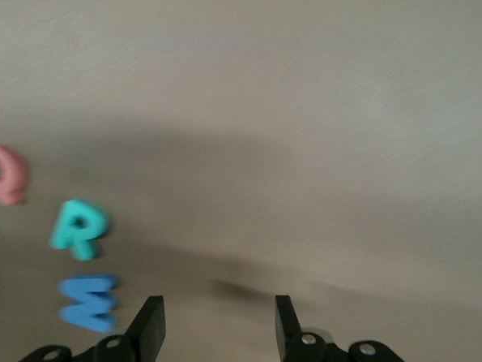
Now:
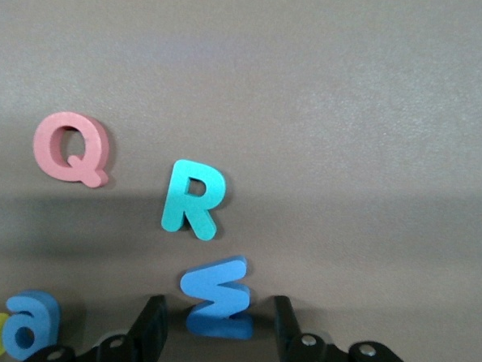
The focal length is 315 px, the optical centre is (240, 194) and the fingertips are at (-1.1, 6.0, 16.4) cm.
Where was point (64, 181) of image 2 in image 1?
out of view
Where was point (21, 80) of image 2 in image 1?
out of view
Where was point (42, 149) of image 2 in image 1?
out of view
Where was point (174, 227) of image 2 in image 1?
[61, 247]
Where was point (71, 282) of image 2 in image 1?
out of view
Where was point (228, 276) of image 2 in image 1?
[95, 288]
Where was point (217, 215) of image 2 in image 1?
[99, 242]
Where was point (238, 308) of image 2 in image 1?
[102, 310]
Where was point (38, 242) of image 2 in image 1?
out of view
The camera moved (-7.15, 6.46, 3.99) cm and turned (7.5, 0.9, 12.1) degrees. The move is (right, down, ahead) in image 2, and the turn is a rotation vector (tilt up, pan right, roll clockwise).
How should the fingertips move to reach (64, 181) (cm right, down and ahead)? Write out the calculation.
Match in image 1: out of view, so can't triangulate
Depth ≈ 15.4 cm
Right of the camera = (x − centre x) × depth / focal length = (64 − 240) × 15.4 / 315 = -8.6 cm
Down from the camera = (y − centre y) × depth / focal length = (181 − 194) × 15.4 / 315 = -0.6 cm
From the fingertips = (right, down, depth) − fingertips = (-8.6, -0.6, 15.4) − (-1.1, 6.0, 16.4) = (-7.5, -6.6, -1.0) cm
Between the fingers? no
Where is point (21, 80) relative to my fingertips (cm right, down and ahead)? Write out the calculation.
Match in image 1: out of view, so can't triangulate
Depth ≈ 15.1 cm
Right of the camera = (x − centre x) × depth / focal length = (21 − 240) × 15.1 / 315 = -10.5 cm
Down from the camera = (y − centre y) × depth / focal length = (80 − 194) × 15.1 / 315 = -5.5 cm
From the fingertips = (right, down, depth) − fingertips = (-10.5, -5.5, 15.1) − (-1.1, 6.0, 16.4) = (-9.4, -11.5, -1.3) cm
Between the fingers? no
